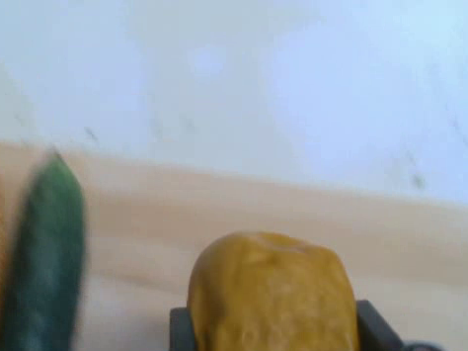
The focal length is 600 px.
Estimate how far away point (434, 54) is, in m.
0.37
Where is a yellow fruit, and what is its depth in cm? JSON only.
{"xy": [276, 327], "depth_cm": 15.4}
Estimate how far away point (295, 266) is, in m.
0.17
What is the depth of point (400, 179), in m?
0.34
